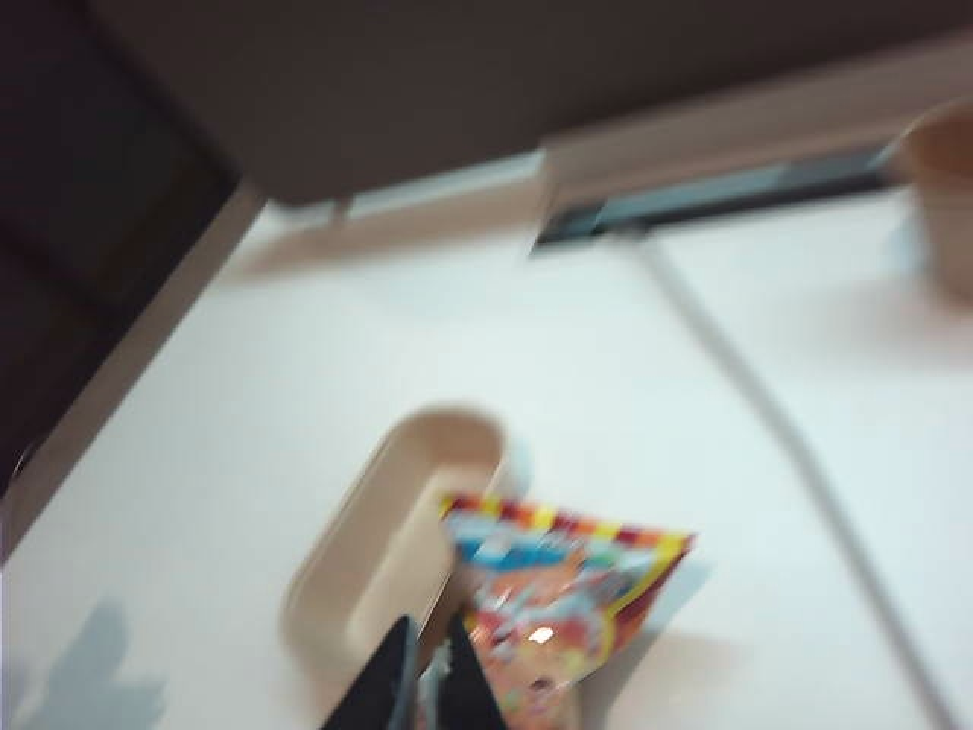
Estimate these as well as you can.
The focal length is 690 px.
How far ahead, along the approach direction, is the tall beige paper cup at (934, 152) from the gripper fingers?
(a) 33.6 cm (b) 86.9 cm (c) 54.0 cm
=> a
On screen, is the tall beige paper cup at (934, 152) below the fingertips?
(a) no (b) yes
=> a
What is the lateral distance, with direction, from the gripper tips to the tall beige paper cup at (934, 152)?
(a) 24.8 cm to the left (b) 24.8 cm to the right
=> b
